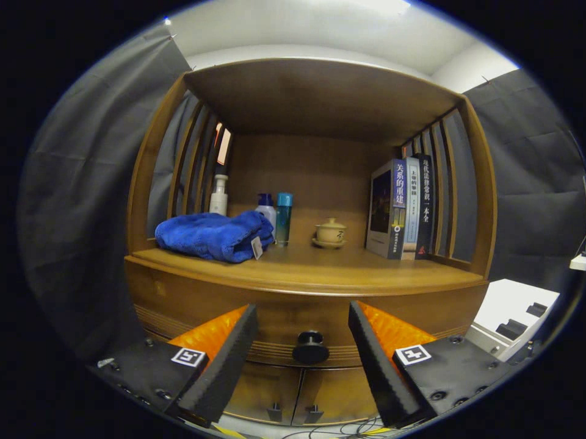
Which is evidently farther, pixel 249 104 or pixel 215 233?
pixel 249 104

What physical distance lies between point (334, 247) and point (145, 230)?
0.421 m

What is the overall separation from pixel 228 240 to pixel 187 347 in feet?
0.633

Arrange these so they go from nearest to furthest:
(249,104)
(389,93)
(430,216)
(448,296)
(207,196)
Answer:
(448,296), (389,93), (430,216), (249,104), (207,196)

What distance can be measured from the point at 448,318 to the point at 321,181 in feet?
1.688

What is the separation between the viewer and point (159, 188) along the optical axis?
92.1 cm

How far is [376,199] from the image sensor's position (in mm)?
496

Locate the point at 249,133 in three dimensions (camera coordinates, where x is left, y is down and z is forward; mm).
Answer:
(143, -321, 589)

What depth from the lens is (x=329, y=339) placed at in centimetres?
20.4

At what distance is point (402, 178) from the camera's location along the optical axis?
0.382 metres

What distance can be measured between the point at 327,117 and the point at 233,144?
318 millimetres

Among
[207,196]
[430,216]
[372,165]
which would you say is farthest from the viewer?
[372,165]

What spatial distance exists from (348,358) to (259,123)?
64.3cm

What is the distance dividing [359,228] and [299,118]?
0.401 m

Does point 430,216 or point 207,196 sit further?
point 207,196

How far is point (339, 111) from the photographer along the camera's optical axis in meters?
0.420

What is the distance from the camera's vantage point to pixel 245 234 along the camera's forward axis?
0.290 m

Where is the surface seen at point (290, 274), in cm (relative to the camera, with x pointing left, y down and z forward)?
(0.4, 8.2, 25.4)

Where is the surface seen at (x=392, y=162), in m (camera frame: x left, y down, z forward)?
(-0.222, -0.152, 0.398)

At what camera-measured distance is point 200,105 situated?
1.174ft

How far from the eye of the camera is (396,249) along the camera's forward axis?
1.245 feet

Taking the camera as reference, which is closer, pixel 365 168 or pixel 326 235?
pixel 326 235

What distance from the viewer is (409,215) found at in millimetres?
375
